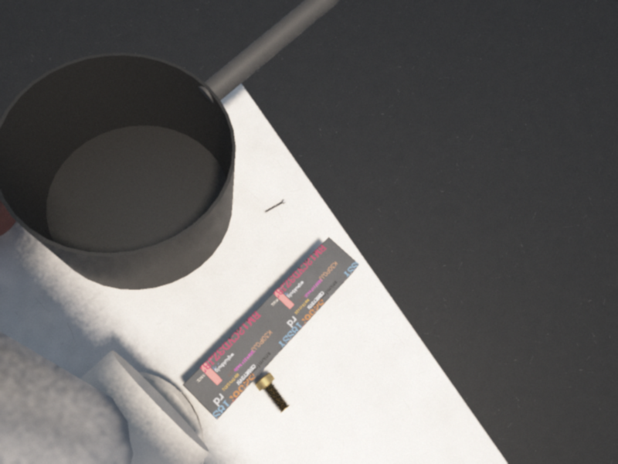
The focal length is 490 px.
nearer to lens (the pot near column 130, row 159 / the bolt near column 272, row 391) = the bolt
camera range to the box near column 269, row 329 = 0.459m
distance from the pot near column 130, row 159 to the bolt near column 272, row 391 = 0.291m
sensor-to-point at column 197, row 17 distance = 1.420m
